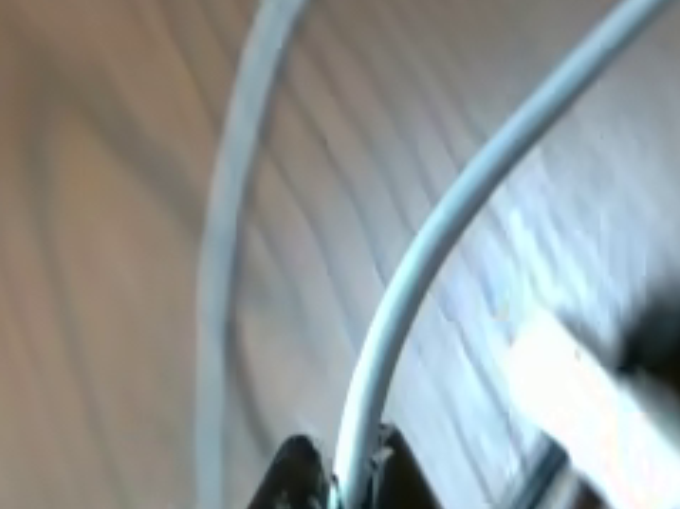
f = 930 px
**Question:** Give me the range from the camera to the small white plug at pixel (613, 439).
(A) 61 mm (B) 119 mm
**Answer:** (B)

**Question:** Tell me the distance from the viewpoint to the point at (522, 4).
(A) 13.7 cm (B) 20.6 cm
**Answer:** (A)

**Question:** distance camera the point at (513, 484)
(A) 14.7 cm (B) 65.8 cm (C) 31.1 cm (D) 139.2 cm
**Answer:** (A)

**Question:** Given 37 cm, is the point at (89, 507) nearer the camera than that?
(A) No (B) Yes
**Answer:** (B)

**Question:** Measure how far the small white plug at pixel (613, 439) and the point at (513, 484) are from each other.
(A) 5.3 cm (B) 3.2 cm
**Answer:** (B)

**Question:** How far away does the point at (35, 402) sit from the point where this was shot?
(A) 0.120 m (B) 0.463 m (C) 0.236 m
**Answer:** (C)

